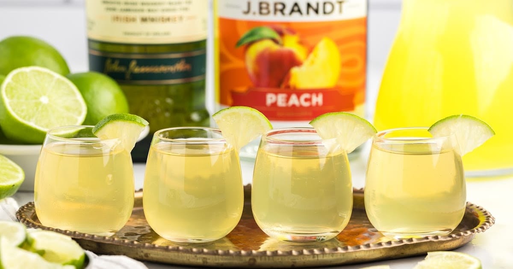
What's the length of the vector from the green bottle label near <150, 67> to the point at <296, 142>?
roughly 9.4 inches
Which object, the lime wedge near <343, 129> or the whole green lime near <99, 95>, has more distance to the camera?
the whole green lime
Any idea how far the lime wedge near <343, 129> is from the whole green lime near <99, 95>?
roughly 8.1 inches
Estimate depth: the point at <240, 94>.
roughly 33.2 inches
Calculate the distance from the stemless wine glass near <193, 184> to the point at <48, 154>.
roughly 3.3 inches
